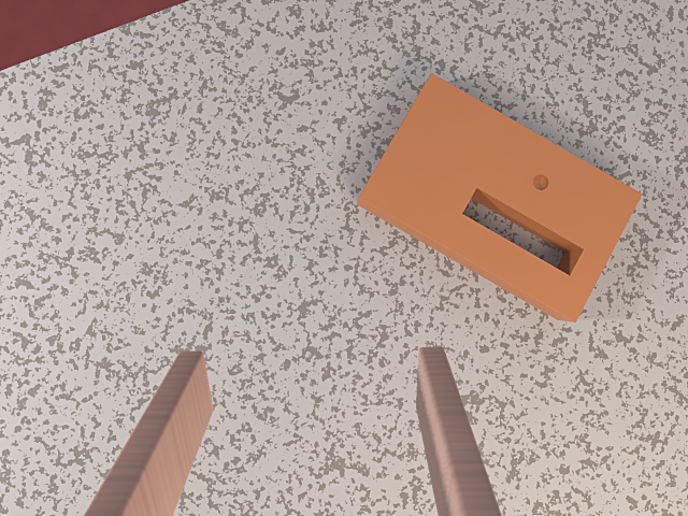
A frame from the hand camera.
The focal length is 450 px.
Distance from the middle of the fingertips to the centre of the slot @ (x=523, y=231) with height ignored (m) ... 0.168 m
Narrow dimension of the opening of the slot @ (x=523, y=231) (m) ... 0.023 m
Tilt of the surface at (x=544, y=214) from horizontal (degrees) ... 0°
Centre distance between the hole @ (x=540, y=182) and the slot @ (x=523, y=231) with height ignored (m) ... 0.041 m
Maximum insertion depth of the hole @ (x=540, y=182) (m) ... 0.003 m
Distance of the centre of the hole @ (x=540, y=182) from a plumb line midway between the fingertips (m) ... 0.199 m
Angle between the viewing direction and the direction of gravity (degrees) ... 5°
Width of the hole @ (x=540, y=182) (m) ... 0.012 m
